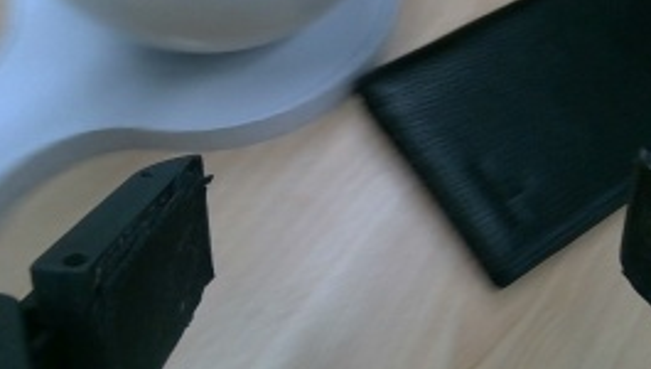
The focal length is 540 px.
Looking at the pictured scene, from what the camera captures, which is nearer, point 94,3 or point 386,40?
point 94,3

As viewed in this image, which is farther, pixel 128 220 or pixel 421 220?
pixel 421 220

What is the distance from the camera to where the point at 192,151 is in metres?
0.210

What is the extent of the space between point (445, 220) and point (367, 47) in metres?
0.076

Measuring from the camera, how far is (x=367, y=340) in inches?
7.09

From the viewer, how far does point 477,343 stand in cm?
17.9

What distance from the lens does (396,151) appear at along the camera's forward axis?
207mm

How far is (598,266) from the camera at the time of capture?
18.7cm

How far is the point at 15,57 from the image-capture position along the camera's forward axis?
0.710 ft

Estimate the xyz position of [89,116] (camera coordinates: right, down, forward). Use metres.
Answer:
(-0.088, -0.026, 0.204)

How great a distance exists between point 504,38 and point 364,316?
12.3 centimetres

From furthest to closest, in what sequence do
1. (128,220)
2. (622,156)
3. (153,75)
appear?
(153,75)
(622,156)
(128,220)

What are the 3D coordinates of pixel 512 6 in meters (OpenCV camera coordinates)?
(0.079, -0.076, 0.218)

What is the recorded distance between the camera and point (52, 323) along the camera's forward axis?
6.9 centimetres

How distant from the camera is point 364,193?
0.202m

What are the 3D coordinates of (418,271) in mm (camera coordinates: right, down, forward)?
(33, 31, 189)

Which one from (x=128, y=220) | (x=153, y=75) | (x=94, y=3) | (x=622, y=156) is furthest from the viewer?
(x=153, y=75)

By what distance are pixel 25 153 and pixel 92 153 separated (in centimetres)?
2.2

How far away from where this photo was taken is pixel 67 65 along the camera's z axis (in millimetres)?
215

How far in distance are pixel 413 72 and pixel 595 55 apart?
76mm

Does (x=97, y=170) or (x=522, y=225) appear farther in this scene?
(x=97, y=170)

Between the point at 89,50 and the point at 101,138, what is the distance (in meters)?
0.040

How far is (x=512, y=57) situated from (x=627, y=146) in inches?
2.16
